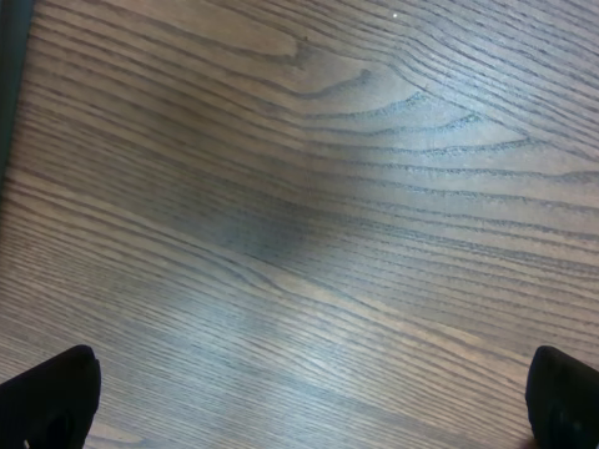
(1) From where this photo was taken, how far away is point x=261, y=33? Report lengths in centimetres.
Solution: 20.7 cm.
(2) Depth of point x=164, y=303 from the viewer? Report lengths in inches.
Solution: About 10.1 in from the camera.
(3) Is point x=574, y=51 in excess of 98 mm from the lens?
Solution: yes
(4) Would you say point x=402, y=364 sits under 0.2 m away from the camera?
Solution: no
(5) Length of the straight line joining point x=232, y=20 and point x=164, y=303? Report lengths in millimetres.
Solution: I'd say 170 mm.
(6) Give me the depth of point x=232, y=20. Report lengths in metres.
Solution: It's 0.206 m away.
